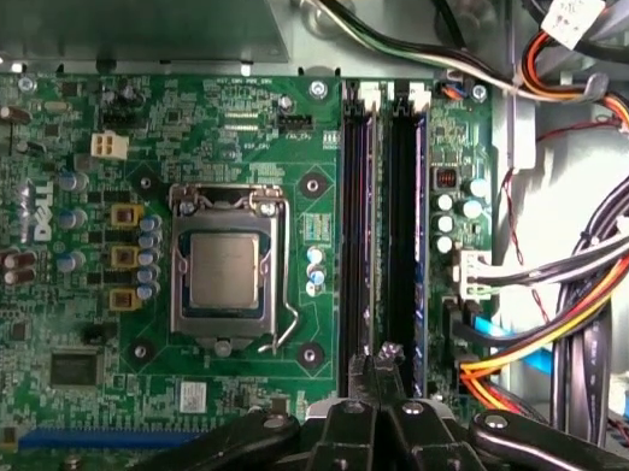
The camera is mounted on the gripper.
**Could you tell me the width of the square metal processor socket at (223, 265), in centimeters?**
roughly 3.0cm

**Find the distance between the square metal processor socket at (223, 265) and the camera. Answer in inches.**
roughly 8.1in

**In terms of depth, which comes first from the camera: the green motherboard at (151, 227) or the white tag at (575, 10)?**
the white tag

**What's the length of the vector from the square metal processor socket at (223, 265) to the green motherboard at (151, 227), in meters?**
roughly 0.035m

